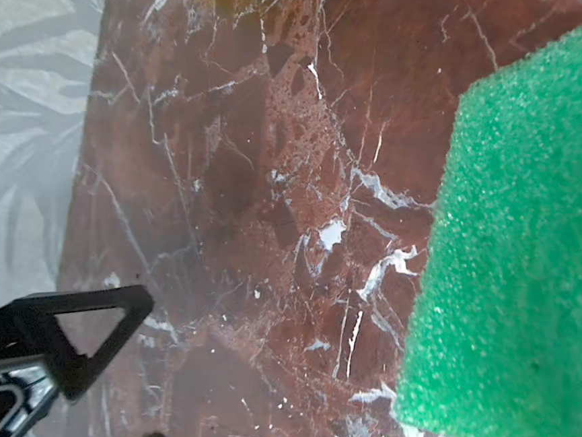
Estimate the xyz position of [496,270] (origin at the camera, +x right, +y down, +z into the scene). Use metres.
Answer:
(0.056, 0.013, 0.116)

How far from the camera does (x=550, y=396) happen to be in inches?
3.53

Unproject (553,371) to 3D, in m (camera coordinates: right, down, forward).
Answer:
(0.057, 0.032, 0.091)

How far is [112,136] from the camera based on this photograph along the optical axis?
1.928 feet

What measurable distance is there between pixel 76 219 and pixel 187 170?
1.022ft

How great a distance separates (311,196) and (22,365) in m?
0.146

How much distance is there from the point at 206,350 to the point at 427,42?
252 millimetres

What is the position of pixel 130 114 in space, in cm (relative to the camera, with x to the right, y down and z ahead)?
(-16.7, -10.8, 54.7)

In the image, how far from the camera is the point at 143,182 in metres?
0.490

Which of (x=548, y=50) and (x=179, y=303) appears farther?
(x=179, y=303)

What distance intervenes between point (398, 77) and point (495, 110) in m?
0.087

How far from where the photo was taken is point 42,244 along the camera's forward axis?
0.755 metres

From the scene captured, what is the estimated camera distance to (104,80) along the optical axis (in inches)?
25.19

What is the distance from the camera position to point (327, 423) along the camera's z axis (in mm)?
241

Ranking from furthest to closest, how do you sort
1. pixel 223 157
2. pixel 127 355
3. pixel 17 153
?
pixel 17 153, pixel 127 355, pixel 223 157

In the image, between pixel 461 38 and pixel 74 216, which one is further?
pixel 74 216

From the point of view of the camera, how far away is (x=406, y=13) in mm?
222

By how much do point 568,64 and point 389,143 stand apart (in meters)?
0.110

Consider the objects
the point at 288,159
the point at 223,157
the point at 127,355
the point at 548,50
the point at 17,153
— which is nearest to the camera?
the point at 548,50

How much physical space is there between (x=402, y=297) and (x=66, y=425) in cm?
52.0

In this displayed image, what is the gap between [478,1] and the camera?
186 millimetres

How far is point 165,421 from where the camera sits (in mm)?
393

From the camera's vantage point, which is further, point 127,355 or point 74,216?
point 74,216
